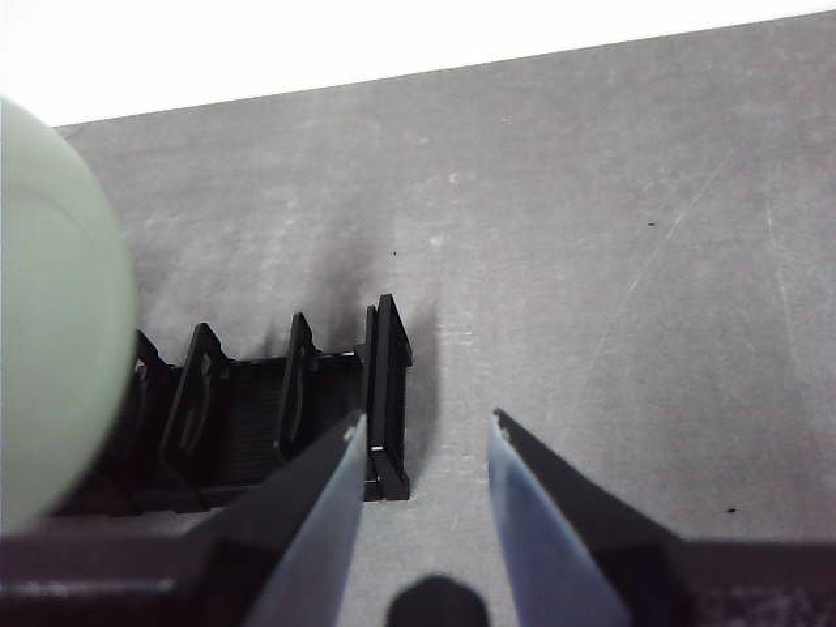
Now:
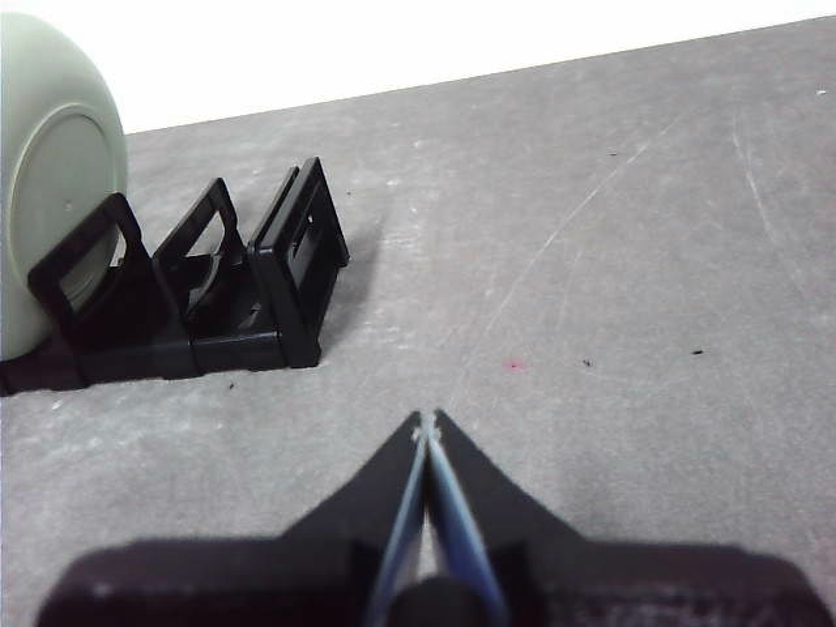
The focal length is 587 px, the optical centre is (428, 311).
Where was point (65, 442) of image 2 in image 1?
hidden
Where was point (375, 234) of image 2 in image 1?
[431, 321]
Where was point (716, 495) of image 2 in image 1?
out of view
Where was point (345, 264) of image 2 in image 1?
[410, 364]
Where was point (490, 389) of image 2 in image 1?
hidden
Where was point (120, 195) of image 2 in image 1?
[203, 324]
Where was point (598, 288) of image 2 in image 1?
[647, 421]
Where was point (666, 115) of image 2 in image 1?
[702, 164]
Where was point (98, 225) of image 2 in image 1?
[195, 369]
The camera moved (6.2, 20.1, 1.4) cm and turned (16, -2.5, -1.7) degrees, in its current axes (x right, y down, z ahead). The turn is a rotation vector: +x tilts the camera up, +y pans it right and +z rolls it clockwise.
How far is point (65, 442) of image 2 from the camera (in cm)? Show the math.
Same point in image 1: hidden, so can't triangulate
Depth by eye ≈ 32.1 cm
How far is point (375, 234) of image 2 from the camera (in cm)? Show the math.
Same point in image 1: (431, 321)
Lens distortion: small
With the camera's turn undone = (431, 321) rotated by (-16, 2.5, 1.7) degrees = (455, 491)
Disparity in y = 491 - 234 = 257 px
Pixels from centre = 491 - 311 = 180 px
Depth = (focal length * move down - pixels from centre * move ahead) / disparity = (587 * 20.1 - 180 * 1.4) / 257 = (11798.7 - 252) / 257 = 11546.7 / 257 = 44.9 cm
